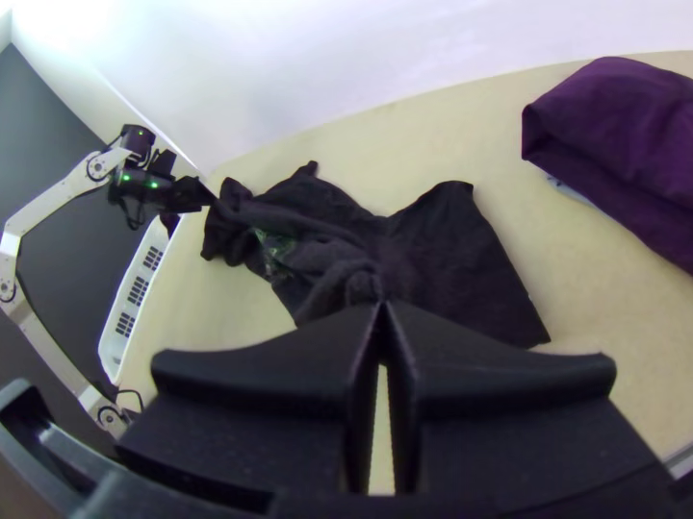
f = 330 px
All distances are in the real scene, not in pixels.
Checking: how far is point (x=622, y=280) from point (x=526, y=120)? 0.169 m
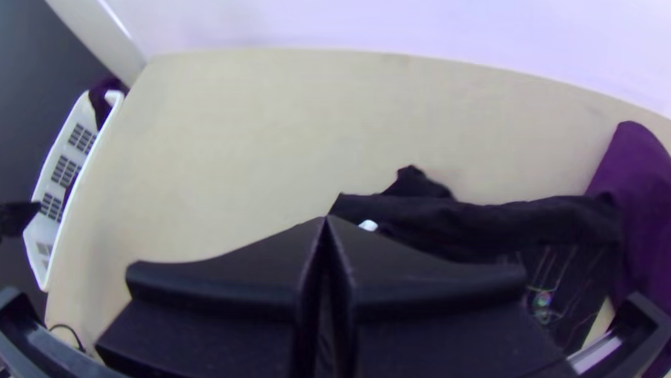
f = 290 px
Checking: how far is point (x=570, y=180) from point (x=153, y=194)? 0.570 m
